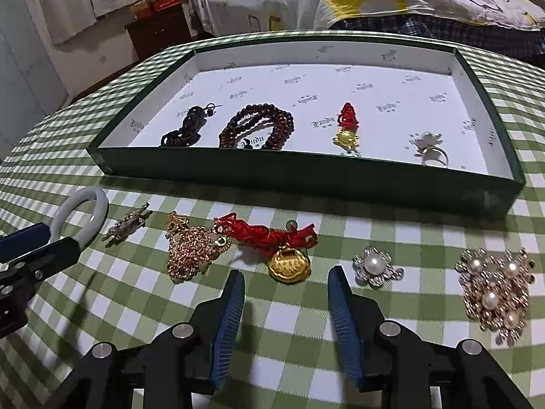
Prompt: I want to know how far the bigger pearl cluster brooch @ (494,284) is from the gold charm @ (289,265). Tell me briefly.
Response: Roughly 108 mm.

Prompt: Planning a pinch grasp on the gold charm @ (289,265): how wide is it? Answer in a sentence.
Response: That'd be about 20 mm.

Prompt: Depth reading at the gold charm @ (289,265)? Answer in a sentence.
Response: The depth is 138 mm.

